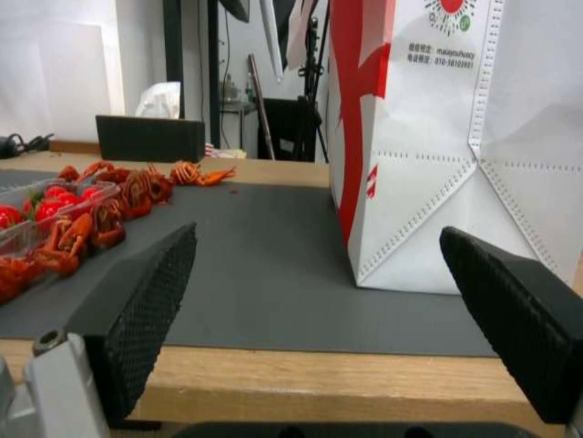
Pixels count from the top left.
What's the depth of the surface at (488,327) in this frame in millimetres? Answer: The depth is 96 mm.
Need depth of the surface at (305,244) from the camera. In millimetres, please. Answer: Its depth is about 356 mm.
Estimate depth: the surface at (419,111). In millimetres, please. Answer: Its depth is about 242 mm.
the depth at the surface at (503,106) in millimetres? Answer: The depth is 241 mm.
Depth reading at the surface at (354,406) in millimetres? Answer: Looks like 179 mm.
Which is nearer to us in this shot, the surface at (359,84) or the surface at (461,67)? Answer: The nearer one is the surface at (461,67).
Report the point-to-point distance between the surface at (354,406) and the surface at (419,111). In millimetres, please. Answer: Looks like 177 mm.
